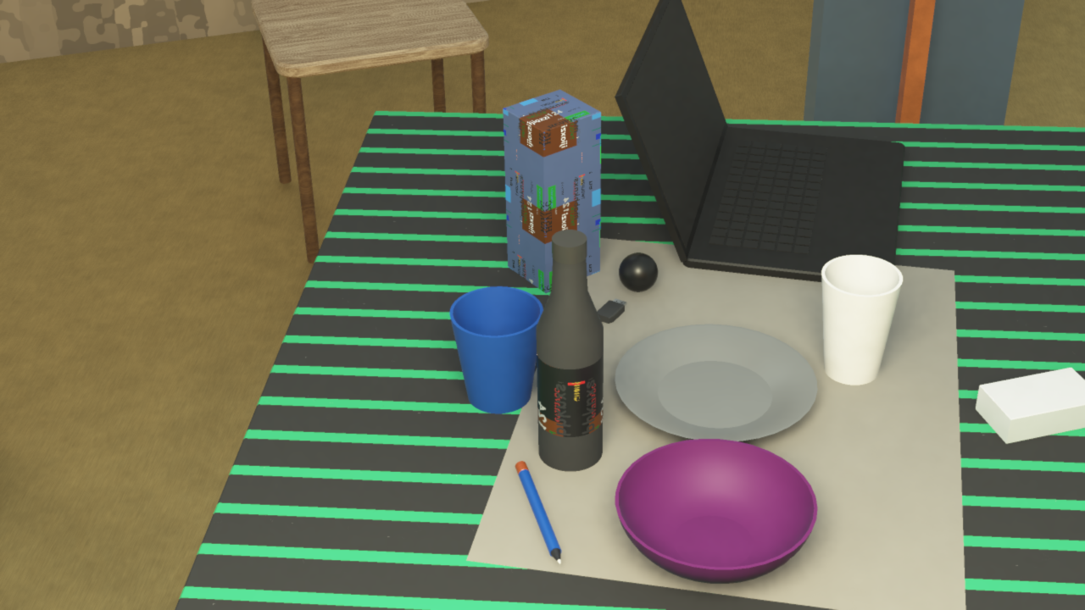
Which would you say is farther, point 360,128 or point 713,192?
point 360,128

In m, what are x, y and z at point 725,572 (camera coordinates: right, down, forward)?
(0.146, 0.214, 1.222)

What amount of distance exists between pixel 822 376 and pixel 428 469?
0.410 metres

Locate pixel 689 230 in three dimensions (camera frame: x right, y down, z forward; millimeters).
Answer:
(166, -85, 1724)

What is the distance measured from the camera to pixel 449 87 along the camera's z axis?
4.010m

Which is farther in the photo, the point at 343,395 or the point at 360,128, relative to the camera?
the point at 360,128

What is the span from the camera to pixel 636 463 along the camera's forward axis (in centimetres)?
133.3

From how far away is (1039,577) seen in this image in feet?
4.195

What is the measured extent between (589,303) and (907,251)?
1.790 ft

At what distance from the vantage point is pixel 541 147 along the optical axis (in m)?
1.568

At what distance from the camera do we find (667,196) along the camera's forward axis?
1676 millimetres

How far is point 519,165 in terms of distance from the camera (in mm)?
1615

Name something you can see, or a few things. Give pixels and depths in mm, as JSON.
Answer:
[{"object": "laptop", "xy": [750, 173], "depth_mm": 1860}, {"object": "ball", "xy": [638, 272], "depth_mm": 1634}]

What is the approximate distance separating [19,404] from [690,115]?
1605mm

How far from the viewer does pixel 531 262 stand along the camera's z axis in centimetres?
166.2

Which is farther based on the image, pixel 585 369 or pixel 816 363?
pixel 816 363

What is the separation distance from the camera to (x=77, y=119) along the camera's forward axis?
152.73 inches

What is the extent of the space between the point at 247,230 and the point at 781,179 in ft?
5.939
